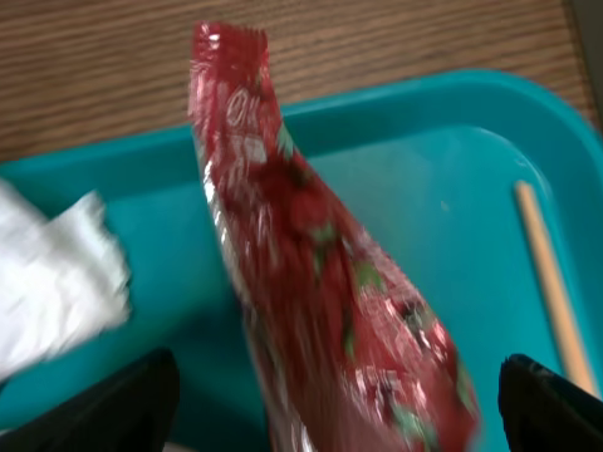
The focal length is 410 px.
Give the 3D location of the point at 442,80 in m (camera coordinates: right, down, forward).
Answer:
(0.045, -0.047, 0.127)

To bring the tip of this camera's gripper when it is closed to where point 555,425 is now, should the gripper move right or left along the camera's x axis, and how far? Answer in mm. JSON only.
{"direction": "right", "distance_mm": 37}

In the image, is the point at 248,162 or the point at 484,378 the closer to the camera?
the point at 248,162

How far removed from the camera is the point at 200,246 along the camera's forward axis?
13.8 cm

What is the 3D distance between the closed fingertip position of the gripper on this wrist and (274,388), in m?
0.021

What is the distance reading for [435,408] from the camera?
114 mm

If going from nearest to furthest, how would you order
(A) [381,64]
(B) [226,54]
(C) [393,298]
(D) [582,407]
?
(D) [582,407] < (B) [226,54] < (C) [393,298] < (A) [381,64]

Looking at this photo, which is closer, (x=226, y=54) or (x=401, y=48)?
(x=226, y=54)

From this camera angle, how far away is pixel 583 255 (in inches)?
5.10

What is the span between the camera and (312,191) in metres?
0.107

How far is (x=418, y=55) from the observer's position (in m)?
0.148

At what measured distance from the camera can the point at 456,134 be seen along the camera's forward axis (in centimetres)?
14.0

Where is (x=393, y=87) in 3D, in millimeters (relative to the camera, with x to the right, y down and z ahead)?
(29, -44, 126)

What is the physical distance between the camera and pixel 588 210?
0.413ft

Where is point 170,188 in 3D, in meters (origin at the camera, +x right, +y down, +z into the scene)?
(-0.043, -0.012, 0.140)

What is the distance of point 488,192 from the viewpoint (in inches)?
5.49

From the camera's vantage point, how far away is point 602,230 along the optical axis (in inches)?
4.88

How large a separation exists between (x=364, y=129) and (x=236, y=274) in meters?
0.066

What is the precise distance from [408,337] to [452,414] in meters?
0.025

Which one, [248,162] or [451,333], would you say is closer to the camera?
[248,162]

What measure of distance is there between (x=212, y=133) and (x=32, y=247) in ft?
0.196

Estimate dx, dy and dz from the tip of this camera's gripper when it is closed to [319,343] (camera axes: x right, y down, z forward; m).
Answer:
(-0.004, -0.002, 0.015)

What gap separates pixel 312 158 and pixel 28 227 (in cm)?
8.4

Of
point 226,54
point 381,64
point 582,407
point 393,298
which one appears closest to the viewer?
point 582,407

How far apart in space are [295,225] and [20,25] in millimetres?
127

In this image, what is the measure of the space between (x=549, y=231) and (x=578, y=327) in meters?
0.035

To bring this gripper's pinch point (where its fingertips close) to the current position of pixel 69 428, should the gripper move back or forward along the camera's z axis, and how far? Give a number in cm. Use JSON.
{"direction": "back", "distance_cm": 3.2}
